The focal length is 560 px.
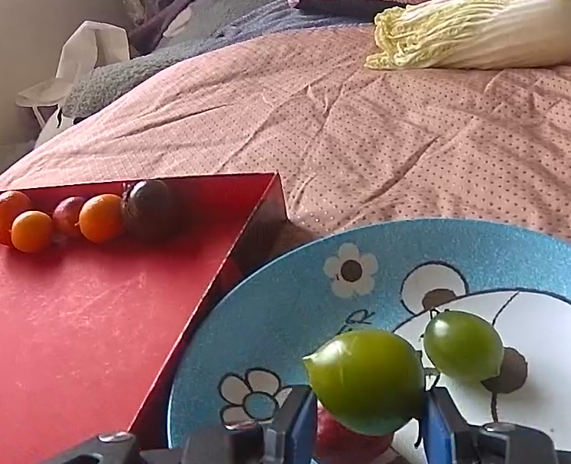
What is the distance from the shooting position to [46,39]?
4.822 feet

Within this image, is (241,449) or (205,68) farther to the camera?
(205,68)

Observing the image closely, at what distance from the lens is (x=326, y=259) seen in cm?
28.6

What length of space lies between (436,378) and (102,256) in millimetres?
237

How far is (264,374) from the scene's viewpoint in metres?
0.251

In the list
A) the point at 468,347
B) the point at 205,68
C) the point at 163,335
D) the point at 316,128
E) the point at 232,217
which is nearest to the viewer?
the point at 468,347

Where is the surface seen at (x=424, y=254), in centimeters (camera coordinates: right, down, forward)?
(7.1, 1.1, 28.5)

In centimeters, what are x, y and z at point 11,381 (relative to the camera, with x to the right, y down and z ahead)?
(-15.6, 8.0, 28.6)

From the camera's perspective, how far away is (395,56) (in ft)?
1.726

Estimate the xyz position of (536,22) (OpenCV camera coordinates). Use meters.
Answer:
(0.210, -0.185, 0.436)

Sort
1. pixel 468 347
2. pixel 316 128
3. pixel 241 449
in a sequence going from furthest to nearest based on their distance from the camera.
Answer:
1. pixel 316 128
2. pixel 468 347
3. pixel 241 449

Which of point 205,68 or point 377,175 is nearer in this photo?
point 377,175

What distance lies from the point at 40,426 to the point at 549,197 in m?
0.303

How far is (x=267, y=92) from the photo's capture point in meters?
0.548

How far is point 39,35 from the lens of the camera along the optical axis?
4.751 feet

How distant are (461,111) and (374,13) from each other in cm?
28.9

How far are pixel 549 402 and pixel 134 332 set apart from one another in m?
0.211

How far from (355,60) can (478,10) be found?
0.481ft

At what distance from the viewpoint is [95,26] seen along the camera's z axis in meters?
1.316

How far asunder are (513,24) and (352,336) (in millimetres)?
410

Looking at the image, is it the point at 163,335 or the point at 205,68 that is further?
the point at 205,68

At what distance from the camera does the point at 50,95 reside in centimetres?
140.0

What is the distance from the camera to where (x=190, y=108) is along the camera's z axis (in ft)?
1.813
